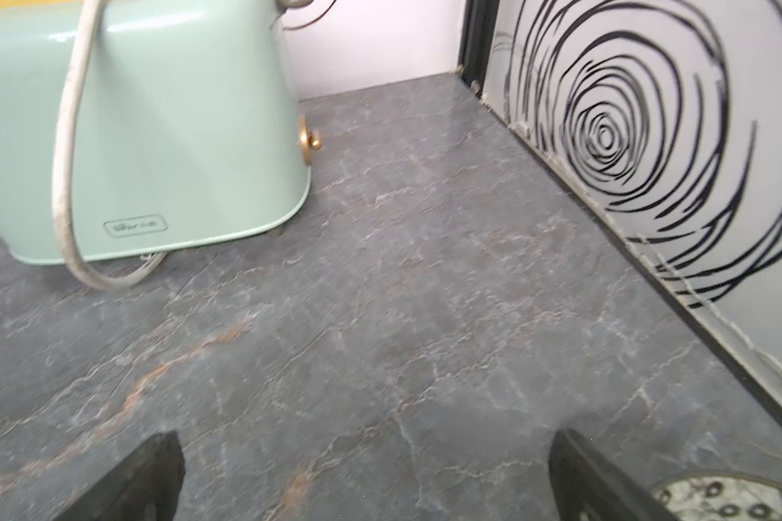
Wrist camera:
### gripper cam: up or down to line up with the patterned plate @ x=755, y=520? Format: JSON
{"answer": "down"}

### Looking at this frame, how far are the fingertips from the mint toaster @ x=1, y=124? Answer in cm. Format: JSON
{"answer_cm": 25.8}

### Do we move right or left to line up with the patterned plate @ x=755, y=520? Format: JSON
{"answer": "right"}

